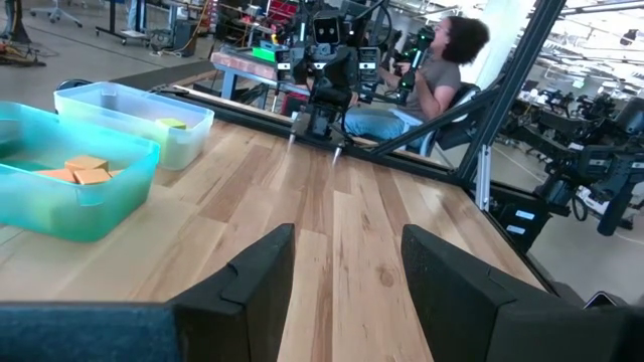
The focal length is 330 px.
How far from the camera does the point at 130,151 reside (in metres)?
0.38

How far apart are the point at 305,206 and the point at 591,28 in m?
4.93

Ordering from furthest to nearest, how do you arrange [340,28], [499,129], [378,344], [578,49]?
[578,49] → [499,129] → [340,28] → [378,344]

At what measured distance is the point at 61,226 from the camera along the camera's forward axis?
11.48 inches

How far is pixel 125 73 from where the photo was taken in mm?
3802

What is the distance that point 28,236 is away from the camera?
0.29 m

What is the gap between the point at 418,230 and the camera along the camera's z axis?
0.10 metres

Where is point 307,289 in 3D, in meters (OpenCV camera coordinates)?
(-0.017, 0.107, 0.331)

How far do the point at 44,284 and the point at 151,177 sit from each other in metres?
0.15

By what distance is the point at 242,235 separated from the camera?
1.245 ft

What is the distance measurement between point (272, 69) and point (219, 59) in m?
0.29

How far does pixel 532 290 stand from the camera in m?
0.07

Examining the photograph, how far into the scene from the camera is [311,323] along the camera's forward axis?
0.29 m

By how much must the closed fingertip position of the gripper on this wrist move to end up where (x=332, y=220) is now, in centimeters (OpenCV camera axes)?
(0.2, 3.4, 36.0)

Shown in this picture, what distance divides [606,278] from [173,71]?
16.909 feet

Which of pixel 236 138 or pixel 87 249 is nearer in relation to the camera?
pixel 87 249

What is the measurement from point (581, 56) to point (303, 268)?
4.96 meters

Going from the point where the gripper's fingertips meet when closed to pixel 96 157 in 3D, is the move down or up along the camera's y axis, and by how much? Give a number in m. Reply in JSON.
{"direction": "up", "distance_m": 0.051}

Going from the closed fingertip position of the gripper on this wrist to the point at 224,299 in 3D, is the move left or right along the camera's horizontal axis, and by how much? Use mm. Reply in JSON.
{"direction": "left", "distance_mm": 28}

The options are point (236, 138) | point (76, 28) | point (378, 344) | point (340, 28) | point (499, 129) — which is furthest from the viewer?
point (76, 28)

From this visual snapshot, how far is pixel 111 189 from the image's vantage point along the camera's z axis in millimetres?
295

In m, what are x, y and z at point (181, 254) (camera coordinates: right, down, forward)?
(-0.143, 0.071, 0.325)

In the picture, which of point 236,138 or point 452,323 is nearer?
point 452,323

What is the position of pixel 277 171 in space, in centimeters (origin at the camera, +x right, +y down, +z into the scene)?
(-8.1, -2.2, 56.7)

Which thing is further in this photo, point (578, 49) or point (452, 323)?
point (578, 49)

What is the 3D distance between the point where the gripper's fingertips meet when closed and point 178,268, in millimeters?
253

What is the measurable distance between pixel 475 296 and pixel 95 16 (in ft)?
22.02
